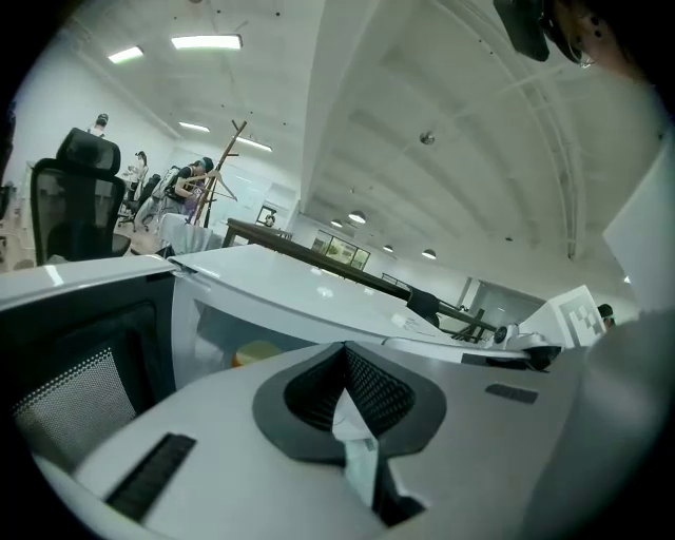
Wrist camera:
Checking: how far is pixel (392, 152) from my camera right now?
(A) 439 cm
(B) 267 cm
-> B
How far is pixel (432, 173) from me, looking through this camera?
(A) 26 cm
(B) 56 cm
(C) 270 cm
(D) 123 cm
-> C
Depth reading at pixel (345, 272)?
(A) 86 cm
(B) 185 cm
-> A
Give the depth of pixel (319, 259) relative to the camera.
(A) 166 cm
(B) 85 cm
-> B
